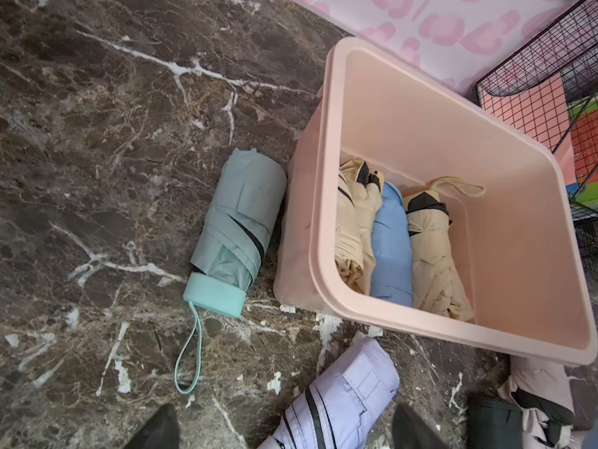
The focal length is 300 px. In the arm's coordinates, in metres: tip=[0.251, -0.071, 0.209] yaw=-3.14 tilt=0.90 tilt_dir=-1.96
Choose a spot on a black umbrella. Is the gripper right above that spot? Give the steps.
Black umbrella: at (496, 445)
Spot straight below the gripper: (190, 383)
Offset right in the picture: about 0.339 m
Offset up in the picture: about -0.069 m
Picture right, in the arm's axes = (cos(yaw), sin(yaw)) = (cos(-3.14), sin(-3.14)) = (-1.000, -0.002)
Picture up, in the arm's axes = (-sin(yaw), cos(yaw)) = (0.002, -1.000)
Move = offset right * picture right + offset up * picture up = 0.339 * (-1.000, -0.002) + (-0.069) * (0.002, -1.000) = (-0.339, 0.068) m
New position = tip + move = (0.251, -0.071) + (-0.339, 0.068) = (-0.088, -0.003) m
Length of the move = sqrt((-0.339)^2 + 0.068^2) = 0.346 m
Lined up (within 0.02 m)? 0.346 >= 0.02, so no
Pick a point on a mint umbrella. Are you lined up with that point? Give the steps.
Mint umbrella: at (237, 224)
Spot straight below the gripper: (190, 383)
Offset right in the picture: about 0.024 m
Offset up in the picture: about 0.131 m
Picture right, in the arm's axes = (cos(yaw), sin(yaw)) = (cos(-3.14), sin(-3.14)) = (-1.000, -0.002)
Picture up, in the arm's axes = (-sin(yaw), cos(yaw)) = (0.002, -1.000)
Move = offset right * picture right + offset up * picture up = 0.024 * (-1.000, -0.002) + 0.131 * (0.002, -1.000) = (-0.024, -0.131) m
New position = tip + move = (0.251, -0.071) + (-0.024, -0.131) = (0.227, -0.202) m
Length of the move = sqrt((-0.024)^2 + (-0.131)^2) = 0.133 m
Lined up (within 0.02 m)? 0.133 >= 0.02, so no
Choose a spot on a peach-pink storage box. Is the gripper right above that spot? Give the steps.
Peach-pink storage box: at (455, 117)
Spot straight below the gripper: (190, 383)
Offset right in the picture: about 0.205 m
Offset up in the picture: about 0.226 m
Picture right, in the arm's axes = (cos(yaw), sin(yaw)) = (cos(-3.14), sin(-3.14)) = (-1.000, -0.002)
Picture up, in the arm's axes = (-sin(yaw), cos(yaw)) = (0.002, -1.000)
Move = offset right * picture right + offset up * picture up = 0.205 * (-1.000, -0.002) + 0.226 * (0.002, -1.000) = (-0.205, -0.226) m
New position = tip + move = (0.251, -0.071) + (-0.205, -0.226) = (0.046, -0.297) m
Length of the move = sqrt((-0.205)^2 + (-0.226)^2) = 0.305 m
Lined up (within 0.02 m)? 0.305 >= 0.02, so no
